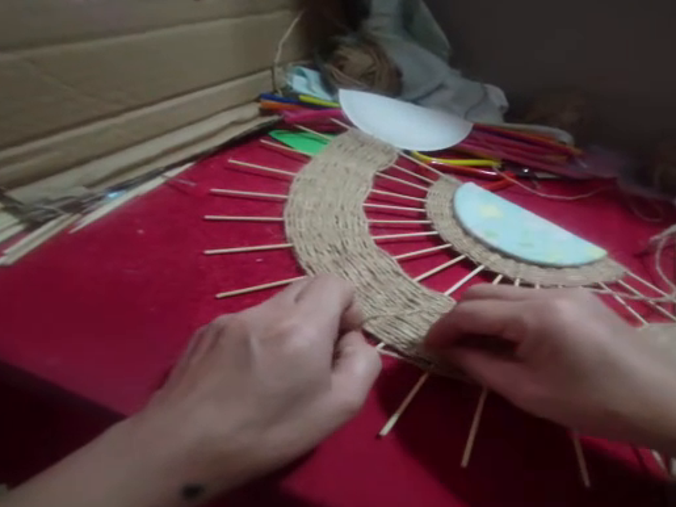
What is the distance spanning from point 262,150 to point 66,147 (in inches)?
5.33

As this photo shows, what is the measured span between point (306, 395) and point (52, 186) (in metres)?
0.237

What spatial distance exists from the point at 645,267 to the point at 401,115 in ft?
0.954

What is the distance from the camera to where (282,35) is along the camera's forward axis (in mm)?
412

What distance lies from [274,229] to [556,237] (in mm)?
206

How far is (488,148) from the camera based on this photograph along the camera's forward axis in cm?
41.2

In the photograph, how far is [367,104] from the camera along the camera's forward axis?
41.4 centimetres

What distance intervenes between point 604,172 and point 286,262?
397mm

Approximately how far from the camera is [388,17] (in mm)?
442

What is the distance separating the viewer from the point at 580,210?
368 millimetres

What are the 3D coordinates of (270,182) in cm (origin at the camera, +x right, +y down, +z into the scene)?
(-4.9, -7.3, 34.6)

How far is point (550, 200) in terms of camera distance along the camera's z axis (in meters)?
0.370

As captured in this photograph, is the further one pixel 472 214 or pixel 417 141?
pixel 417 141

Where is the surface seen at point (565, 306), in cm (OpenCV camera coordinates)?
(8.7, 2.6, 14.5)

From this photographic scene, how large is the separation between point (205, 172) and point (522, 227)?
245 mm

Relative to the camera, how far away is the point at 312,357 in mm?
154

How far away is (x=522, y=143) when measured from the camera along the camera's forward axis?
41.5cm

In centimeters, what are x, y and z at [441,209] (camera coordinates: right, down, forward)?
(8.2, -4.6, 32.6)

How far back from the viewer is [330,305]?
0.174 m
